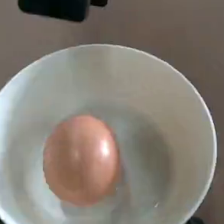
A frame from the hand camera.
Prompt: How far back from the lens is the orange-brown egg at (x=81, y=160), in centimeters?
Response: Roughly 14.9 centimeters

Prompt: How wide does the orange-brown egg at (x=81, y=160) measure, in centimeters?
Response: Roughly 4.2 centimeters

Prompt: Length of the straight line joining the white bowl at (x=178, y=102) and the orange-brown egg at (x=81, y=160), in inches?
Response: Roughly 2.5 inches

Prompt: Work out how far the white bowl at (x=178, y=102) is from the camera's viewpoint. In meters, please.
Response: Roughly 0.170 meters

